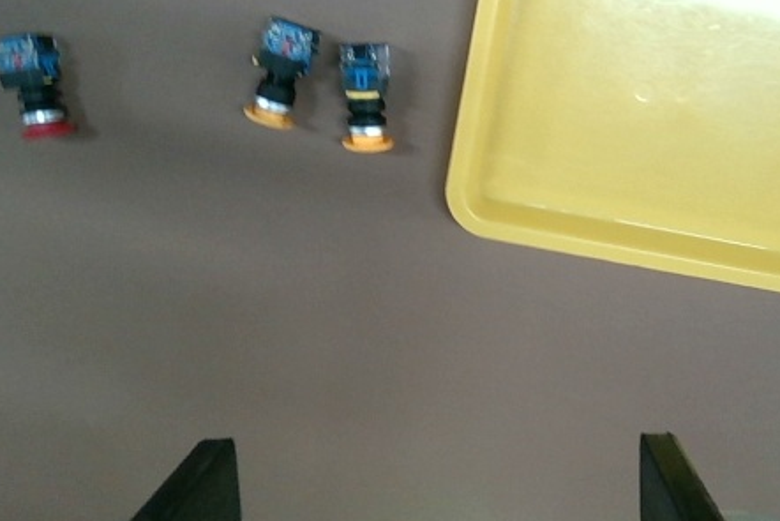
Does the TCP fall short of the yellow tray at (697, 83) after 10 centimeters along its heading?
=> Yep.
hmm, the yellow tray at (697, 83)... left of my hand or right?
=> right
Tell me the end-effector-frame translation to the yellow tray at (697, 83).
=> 17.8 centimeters to the right, 10.4 centimeters up, 37.1 centimeters forward.
